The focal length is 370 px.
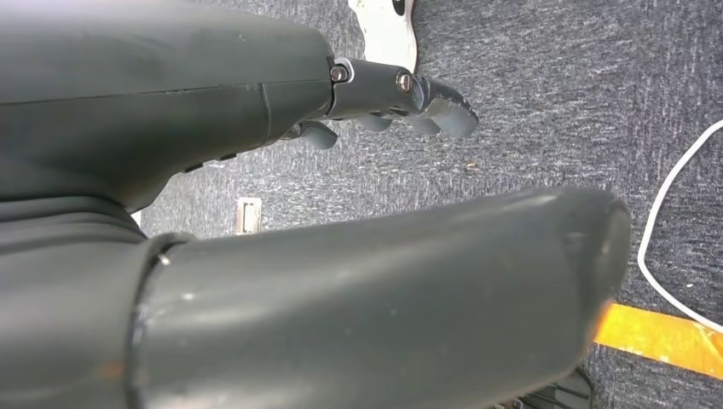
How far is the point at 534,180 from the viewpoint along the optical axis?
33.2 cm

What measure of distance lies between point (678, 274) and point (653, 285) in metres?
0.02

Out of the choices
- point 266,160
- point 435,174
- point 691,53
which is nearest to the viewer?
point 691,53

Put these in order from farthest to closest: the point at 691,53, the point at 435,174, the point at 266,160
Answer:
the point at 266,160
the point at 435,174
the point at 691,53

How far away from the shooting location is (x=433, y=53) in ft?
1.23

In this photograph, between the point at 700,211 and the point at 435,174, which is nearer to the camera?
the point at 700,211

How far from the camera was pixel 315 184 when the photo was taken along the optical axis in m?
0.51

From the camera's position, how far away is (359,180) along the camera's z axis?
45.7 centimetres

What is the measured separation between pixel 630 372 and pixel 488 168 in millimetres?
203

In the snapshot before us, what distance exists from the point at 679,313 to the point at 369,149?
31.8 centimetres

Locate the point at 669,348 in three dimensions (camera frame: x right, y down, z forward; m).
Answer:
(0.228, 0.105, 0.270)

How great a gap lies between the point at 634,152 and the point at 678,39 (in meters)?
0.08

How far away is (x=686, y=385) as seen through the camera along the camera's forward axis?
0.882ft

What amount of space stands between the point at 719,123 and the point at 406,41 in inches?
10.49

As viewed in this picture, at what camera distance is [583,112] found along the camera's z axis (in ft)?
0.99

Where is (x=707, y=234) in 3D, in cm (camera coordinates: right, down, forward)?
(24.5, 1.9, 25.8)

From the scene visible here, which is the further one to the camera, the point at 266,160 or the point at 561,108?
the point at 266,160

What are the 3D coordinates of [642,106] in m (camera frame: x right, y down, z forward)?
(0.213, -0.077, 0.277)

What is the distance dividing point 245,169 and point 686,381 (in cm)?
57.9

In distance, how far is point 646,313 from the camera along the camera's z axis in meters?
0.28

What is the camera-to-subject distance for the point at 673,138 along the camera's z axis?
0.876ft

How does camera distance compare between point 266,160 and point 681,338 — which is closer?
point 681,338

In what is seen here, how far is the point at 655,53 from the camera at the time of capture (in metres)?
0.27
